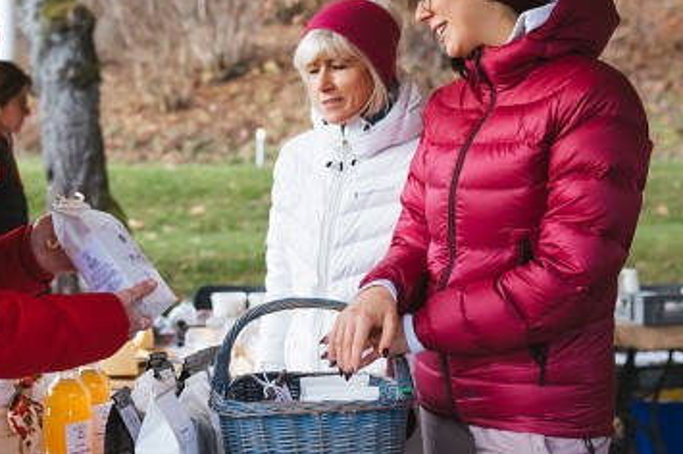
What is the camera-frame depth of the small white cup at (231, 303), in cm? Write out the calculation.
Edges: (211, 305), (246, 305)
True span across the line of sight ~ 11.9 cm
Apparent span = 246 - 211 = 35 px
Focal length ~ 1290 px
Distance from the camera = focal length * true span / apparent span = 1290 * 11.9 / 35 = 438.6 cm
